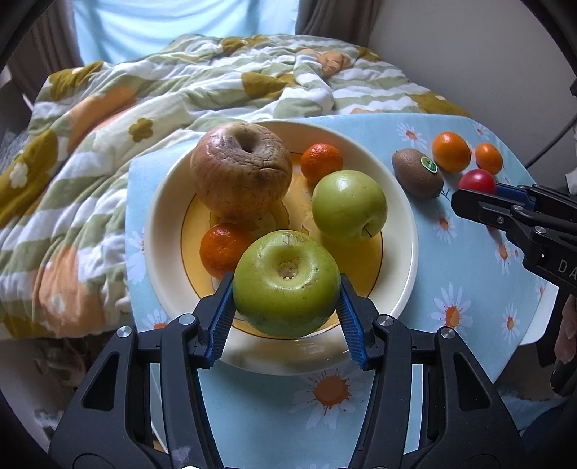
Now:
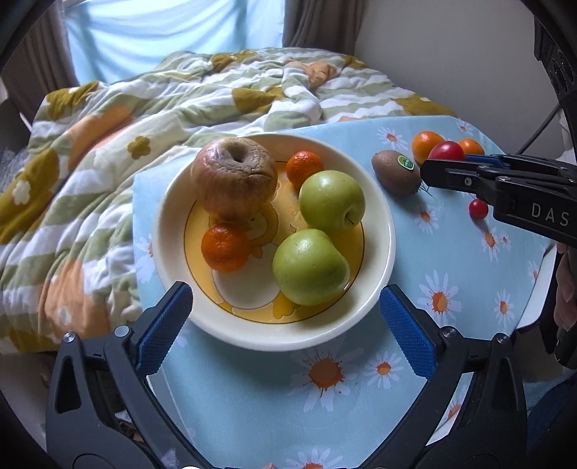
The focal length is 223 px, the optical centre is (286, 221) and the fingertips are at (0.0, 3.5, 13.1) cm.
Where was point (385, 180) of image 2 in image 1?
[406, 181]
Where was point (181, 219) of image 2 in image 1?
[178, 213]
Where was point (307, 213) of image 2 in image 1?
[320, 219]
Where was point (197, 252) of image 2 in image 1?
[195, 254]
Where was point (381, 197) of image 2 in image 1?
[403, 203]
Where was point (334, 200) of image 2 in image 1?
[351, 211]
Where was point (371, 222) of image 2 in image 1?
[391, 230]
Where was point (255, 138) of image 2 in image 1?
[266, 125]
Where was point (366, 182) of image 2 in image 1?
[388, 184]
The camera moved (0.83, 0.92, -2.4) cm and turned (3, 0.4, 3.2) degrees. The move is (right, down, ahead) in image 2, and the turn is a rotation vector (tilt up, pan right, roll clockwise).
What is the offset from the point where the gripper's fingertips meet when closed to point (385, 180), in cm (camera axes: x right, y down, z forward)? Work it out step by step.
In image 1: (406, 181)
Lens distortion: too large to triangulate
Depth by eye ≈ 22.9 cm
Right of the camera ≈ 11.1 cm
Down from the camera ≈ -4.5 cm
Offset = (right, down, depth) - fingertips = (11.1, -4.5, 22.9) - (0.0, 3.5, 13.1) = (11.1, -8.0, 9.8) cm
Would the fingertips close on that exact spot? no
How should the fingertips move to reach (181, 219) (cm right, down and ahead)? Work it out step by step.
In image 1: (178, 213)
Lens distortion: small
With the camera's turn undone = (178, 213) rotated by (-3, -0.4, -3.2) degrees = (176, 231)
Shift in y = 231 - 219 = 12 px
Pixels from centre = 231 - 221 = 10 px
Depth = (focal length × move down - pixels from centre × move ahead) / shift = (223 × 0.92 - 10 × (-2.4)) / 12 = (205.16 - (-24)) / 12 = 229.16 / 12 = 19.1 cm
Right of the camera ≈ -9.9 cm
Down from the camera ≈ -0.1 cm
Offset = (right, down, depth) - fingertips = (-9.9, -0.1, 19.1) - (0.0, 3.5, 13.1) = (-9.9, -3.6, 6.0) cm
Would the fingertips close on that exact spot? no
